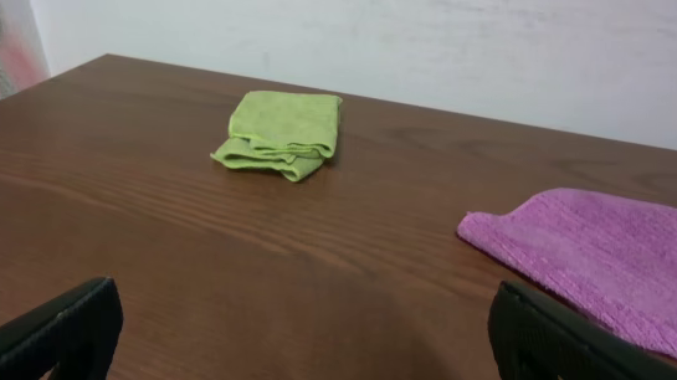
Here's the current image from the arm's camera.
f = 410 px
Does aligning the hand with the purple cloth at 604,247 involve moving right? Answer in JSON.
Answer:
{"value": true}
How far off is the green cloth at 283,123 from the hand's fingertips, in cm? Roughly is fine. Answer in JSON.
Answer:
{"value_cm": 36}
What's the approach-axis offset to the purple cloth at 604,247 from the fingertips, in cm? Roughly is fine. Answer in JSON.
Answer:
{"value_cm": 22}
